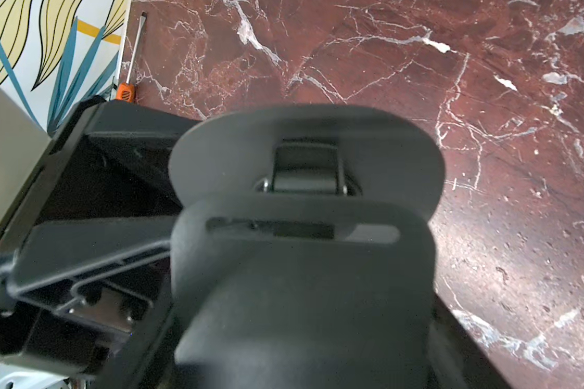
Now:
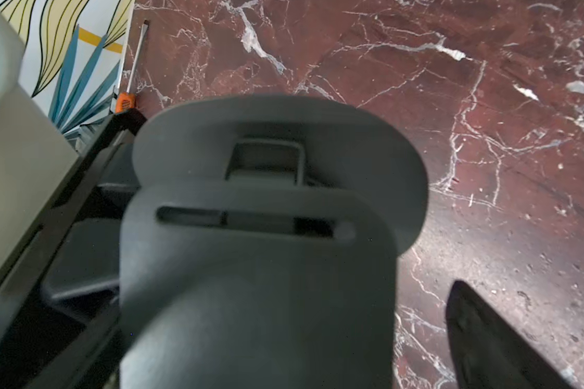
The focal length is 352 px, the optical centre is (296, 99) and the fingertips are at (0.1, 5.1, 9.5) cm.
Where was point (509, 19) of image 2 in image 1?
[491, 13]
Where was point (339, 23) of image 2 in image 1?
[331, 16]
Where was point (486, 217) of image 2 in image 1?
[468, 200]
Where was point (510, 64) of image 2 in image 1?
[491, 56]
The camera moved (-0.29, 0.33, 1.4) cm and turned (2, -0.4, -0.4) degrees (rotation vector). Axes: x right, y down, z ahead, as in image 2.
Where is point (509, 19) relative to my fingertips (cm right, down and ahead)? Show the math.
Same point in image 1: (491, 13)
Lens distortion: small
Without the rotation = (491, 13) rotated by (-2, 0.4, 0.4) degrees = (493, 27)
Parallax in x = 493 - 509 = -16 px
Pixels from centre = 493 - 296 = 197 px
Depth = (focal length · move right - pixels from centre · move ahead) / parallax = (352 · (-0.29) - 197 · 1.4) / (-16) = (-102.08 - 275.8) / (-16) = -377.88 / (-16) = 23.6 cm
Right of the camera ≈ 14.4 cm
Down from the camera ≈ -5.0 cm
From the fingertips = (right, down, depth) - fingertips = (14.4, -5.0, 23.6) - (0.1, 5.1, 9.5) = (14.3, -10.1, 14.1) cm
Between the fingers? no
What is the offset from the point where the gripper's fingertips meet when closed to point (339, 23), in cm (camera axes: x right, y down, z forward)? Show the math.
Same point in image 1: (331, 16)
Lens distortion: small
Without the rotation = (331, 16) rotated by (-2, 0.4, 0.4) degrees = (334, 29)
Parallax in y = 29 - 23 = 6 px, too small to triangulate
Depth ≈ 30.9 cm
Right of the camera ≈ 3.8 cm
Down from the camera ≈ -6.2 cm
From the fingertips = (right, down, depth) - fingertips = (3.8, -6.2, 30.9) - (0.1, 5.1, 9.5) = (3.7, -11.3, 21.4) cm
Between the fingers? no
